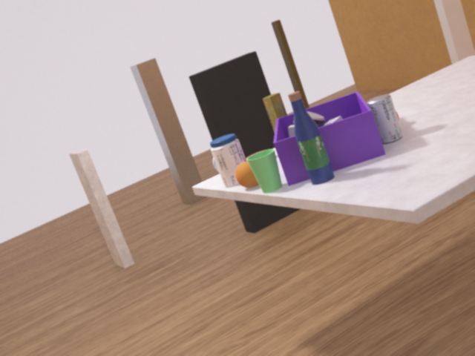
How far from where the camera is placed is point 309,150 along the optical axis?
1695 millimetres

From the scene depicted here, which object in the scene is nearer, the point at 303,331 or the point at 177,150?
the point at 303,331

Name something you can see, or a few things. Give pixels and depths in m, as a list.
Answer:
- bottle (310,143): 1.689 m
- jar (227,158): 1.995 m

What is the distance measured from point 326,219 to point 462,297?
1299mm

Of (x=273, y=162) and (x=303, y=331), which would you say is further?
(x=303, y=331)

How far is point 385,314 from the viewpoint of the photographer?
232.4 centimetres

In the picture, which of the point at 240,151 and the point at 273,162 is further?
the point at 240,151

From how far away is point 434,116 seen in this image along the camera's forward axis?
197.4 centimetres

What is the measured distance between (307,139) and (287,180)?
0.157 metres

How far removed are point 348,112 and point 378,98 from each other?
0.857 ft

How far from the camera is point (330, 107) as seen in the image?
211.8 cm

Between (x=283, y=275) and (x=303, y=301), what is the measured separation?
0.334m

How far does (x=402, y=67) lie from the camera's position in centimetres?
619.7

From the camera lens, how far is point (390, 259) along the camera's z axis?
274.5cm

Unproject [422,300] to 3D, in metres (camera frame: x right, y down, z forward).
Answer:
(0.619, 0.410, 2.322)

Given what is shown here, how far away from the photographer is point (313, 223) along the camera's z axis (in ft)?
11.498

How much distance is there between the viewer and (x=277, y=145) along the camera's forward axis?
1780 mm

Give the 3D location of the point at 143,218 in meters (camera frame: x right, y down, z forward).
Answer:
(-0.671, 0.289, 4.963)
